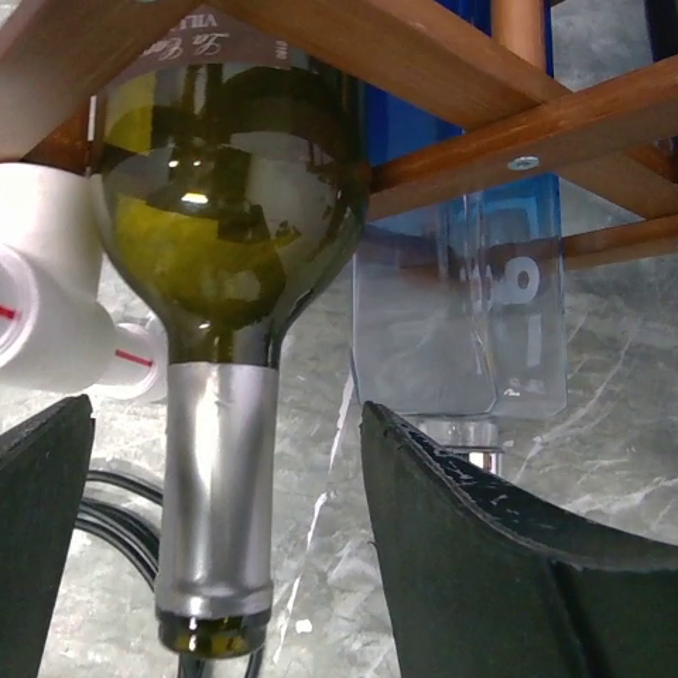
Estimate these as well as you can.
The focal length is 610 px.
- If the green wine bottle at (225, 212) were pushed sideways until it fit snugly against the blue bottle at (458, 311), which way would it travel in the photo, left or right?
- Right
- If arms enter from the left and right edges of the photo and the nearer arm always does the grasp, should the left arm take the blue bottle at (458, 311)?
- No
